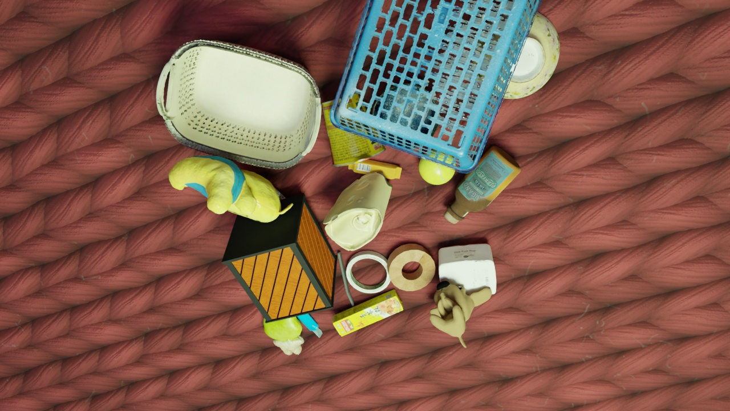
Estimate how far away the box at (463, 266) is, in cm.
104.1
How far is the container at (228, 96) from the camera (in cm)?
87.3
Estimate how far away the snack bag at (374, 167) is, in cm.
97.8
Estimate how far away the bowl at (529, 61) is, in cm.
84.8
